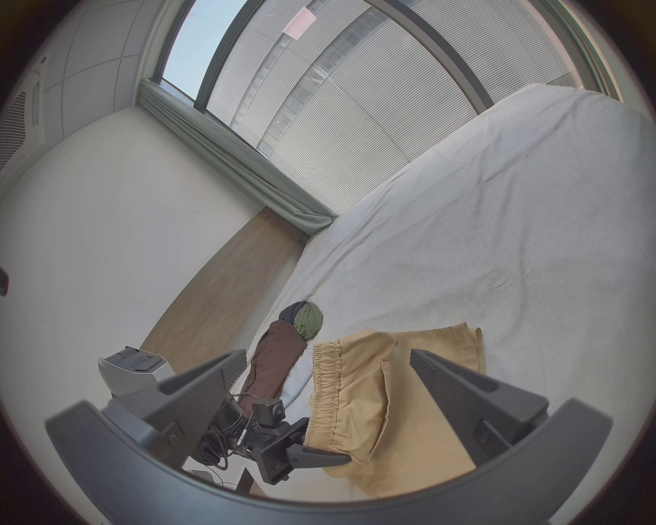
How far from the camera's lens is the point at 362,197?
51.13 inches

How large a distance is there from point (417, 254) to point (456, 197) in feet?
0.707

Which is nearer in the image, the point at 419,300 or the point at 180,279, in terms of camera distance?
the point at 419,300

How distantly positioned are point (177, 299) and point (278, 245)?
0.785 m

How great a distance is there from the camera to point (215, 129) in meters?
1.018

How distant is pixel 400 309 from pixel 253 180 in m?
1.344

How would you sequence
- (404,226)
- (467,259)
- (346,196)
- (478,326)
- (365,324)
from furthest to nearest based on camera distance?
(346,196) → (404,226) → (365,324) → (467,259) → (478,326)

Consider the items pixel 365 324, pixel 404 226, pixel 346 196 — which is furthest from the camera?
pixel 346 196

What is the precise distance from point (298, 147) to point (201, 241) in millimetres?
950

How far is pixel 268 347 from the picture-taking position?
1.874 ft

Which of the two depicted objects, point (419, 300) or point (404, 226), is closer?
point (419, 300)

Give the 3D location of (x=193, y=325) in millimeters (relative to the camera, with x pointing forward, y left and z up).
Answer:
(764, 702, -324)

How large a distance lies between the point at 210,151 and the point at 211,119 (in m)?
0.268

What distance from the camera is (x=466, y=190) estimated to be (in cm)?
39.1

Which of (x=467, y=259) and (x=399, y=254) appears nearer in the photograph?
(x=467, y=259)

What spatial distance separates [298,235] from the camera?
1506mm

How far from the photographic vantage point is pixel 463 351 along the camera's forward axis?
0.626 feet

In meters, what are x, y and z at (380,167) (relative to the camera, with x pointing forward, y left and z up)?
(1.113, -0.372, 0.663)

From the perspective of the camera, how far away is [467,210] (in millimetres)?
349

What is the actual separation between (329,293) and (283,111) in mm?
1290

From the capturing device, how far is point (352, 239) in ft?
2.616

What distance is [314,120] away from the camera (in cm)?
101.4

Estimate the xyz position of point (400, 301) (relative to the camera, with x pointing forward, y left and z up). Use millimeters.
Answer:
(356, -157, -80)
